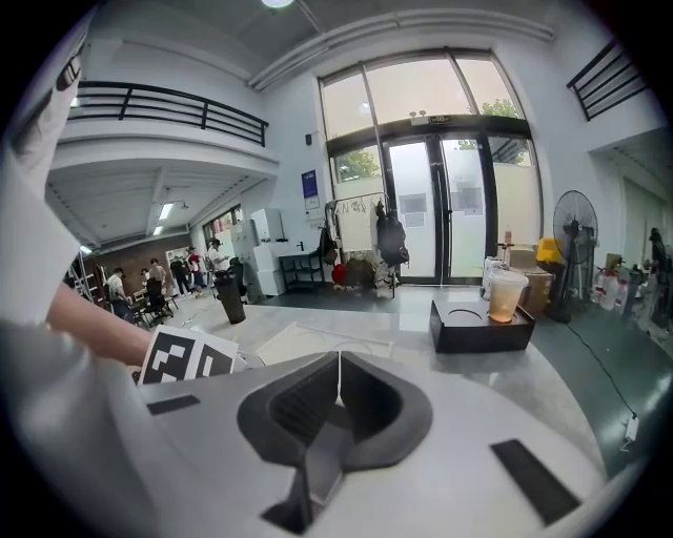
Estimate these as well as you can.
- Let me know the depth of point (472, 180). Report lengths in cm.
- I'd estimate 174 cm.
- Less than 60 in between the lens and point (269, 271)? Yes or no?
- No
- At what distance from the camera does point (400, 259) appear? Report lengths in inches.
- Looks like 84 in.
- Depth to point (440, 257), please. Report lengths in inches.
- About 90 in from the camera.
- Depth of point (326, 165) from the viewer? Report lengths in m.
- About 2.41 m.
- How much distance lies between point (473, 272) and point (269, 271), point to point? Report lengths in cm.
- It comes to 353 cm.
